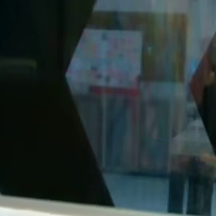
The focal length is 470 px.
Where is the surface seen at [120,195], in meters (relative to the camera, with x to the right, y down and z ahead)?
(0.022, 0.142, 0.755)

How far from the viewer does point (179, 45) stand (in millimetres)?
701

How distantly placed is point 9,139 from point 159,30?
1.032ft

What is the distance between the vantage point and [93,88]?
757 millimetres

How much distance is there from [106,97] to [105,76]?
33 mm

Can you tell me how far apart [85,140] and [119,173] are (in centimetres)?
7.7

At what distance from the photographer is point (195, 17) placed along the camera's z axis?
0.689 meters

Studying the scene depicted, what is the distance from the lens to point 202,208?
0.706m

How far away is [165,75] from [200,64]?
5.7cm

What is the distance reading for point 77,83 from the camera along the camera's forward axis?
766 mm

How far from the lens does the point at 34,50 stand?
0.788 meters

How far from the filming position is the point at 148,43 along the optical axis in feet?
2.358

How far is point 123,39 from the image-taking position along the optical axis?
0.732 m

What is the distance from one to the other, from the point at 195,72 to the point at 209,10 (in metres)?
0.090

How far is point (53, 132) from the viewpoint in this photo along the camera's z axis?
78.9 centimetres

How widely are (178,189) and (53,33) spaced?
1.028 ft

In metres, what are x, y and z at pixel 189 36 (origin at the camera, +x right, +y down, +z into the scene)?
(0.122, -0.105, 0.695)

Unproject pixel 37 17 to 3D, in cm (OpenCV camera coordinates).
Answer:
(-10.5, -13.8, 78.2)
